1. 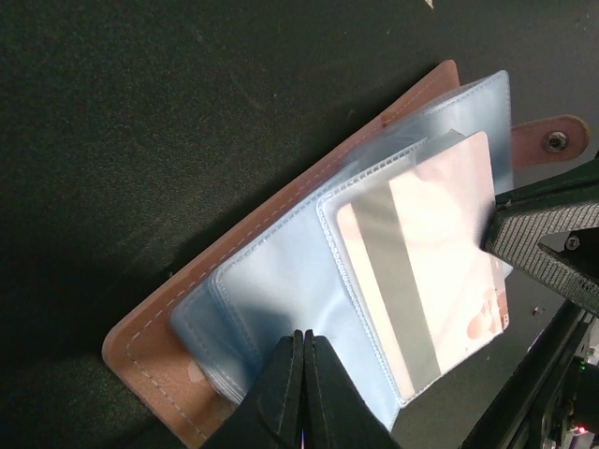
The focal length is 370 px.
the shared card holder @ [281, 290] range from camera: 0.092 meters
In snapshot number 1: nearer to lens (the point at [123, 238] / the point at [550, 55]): the point at [123, 238]
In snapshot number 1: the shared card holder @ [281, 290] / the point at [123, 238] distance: 0.038 meters
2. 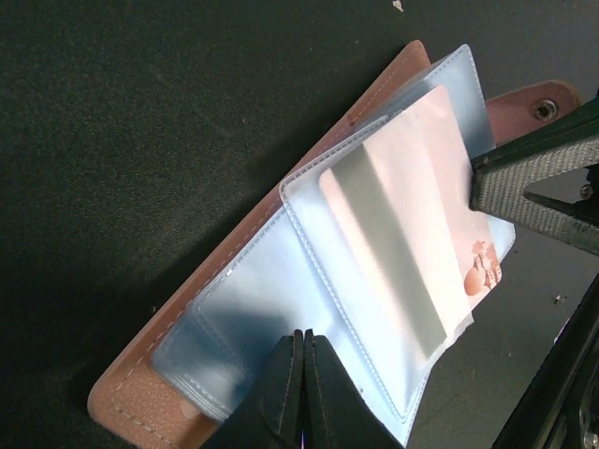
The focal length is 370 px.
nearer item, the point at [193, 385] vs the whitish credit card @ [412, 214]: the point at [193, 385]
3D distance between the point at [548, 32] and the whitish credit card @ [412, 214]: 0.251 meters
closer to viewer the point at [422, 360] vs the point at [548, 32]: the point at [422, 360]
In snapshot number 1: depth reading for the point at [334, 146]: 0.112 meters
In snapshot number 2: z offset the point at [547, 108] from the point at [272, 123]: 0.043 meters
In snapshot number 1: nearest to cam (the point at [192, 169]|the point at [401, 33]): the point at [192, 169]
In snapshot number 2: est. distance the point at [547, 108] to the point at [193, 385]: 0.162 meters
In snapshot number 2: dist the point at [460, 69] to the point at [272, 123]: 0.070 meters
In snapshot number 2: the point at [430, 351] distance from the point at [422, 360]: 0.005 meters
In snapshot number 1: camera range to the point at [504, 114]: 0.134 meters
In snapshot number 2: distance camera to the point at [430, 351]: 0.133 meters
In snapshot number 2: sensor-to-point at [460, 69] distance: 0.123 meters
